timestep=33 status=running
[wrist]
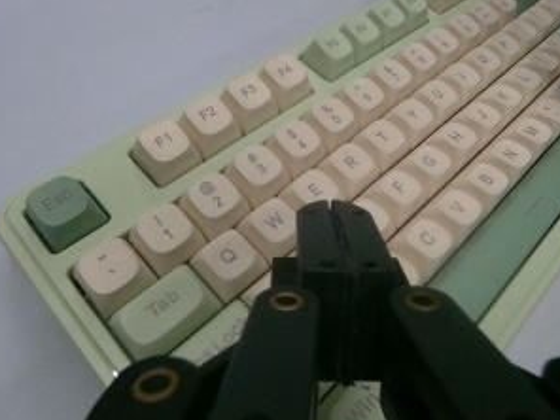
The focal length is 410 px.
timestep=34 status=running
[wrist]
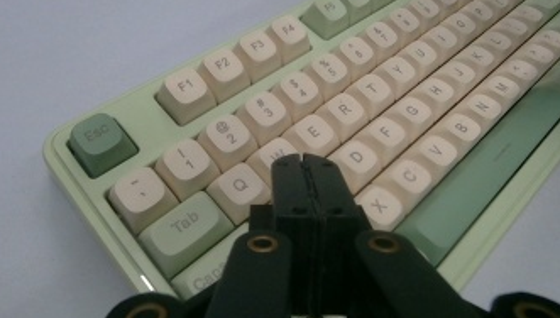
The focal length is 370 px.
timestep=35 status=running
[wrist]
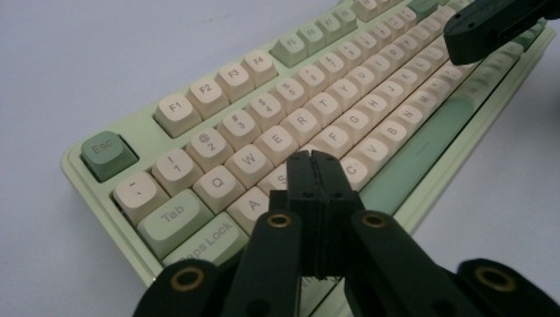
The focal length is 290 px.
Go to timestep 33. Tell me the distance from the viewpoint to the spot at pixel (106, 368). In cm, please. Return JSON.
{"value_cm": 11.0}
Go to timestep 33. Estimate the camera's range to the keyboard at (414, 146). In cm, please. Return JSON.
{"value_cm": 16.2}
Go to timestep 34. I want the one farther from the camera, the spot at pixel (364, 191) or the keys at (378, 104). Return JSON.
{"value": "keys at (378, 104)"}
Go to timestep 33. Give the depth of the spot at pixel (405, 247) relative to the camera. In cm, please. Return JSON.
{"value_cm": 13.2}
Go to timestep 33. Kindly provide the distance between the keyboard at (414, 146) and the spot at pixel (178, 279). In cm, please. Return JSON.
{"value_cm": 10.4}
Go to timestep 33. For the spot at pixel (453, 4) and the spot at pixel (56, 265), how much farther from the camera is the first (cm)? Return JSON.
{"value_cm": 9.2}
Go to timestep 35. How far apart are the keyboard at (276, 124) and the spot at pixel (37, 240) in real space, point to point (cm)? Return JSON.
{"value_cm": 13.3}
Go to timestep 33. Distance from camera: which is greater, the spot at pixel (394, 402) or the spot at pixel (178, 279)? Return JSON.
{"value": "spot at pixel (178, 279)"}
